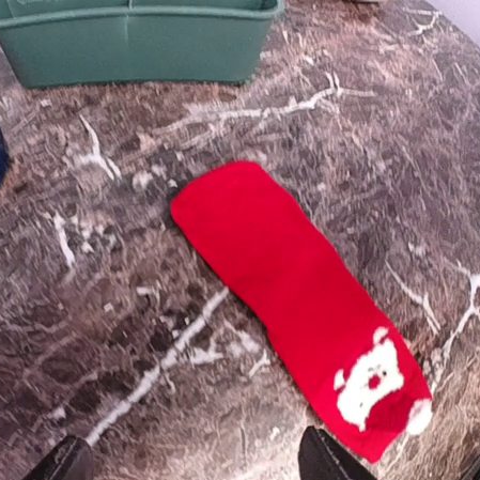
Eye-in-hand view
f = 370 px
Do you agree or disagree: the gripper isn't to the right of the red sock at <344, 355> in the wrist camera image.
agree
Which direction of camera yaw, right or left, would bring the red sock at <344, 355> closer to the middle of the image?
right
